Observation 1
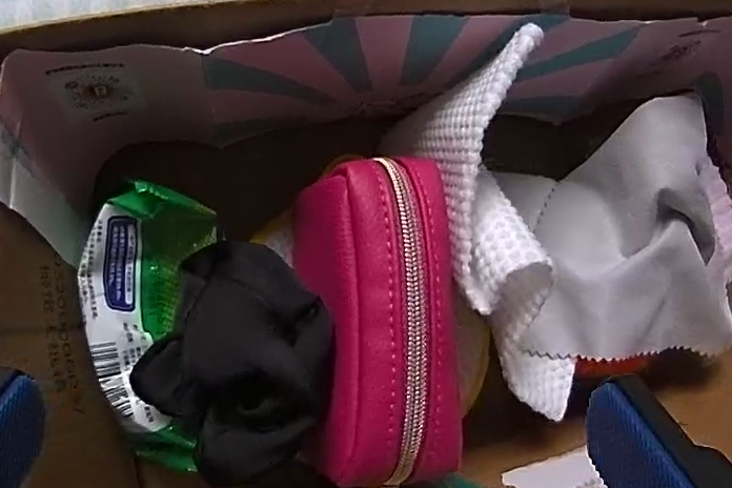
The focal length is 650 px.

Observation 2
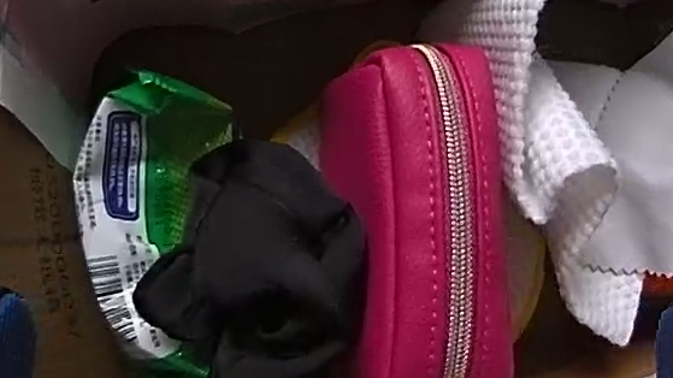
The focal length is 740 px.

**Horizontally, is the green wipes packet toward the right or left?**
Left.

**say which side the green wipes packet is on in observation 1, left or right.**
Left.

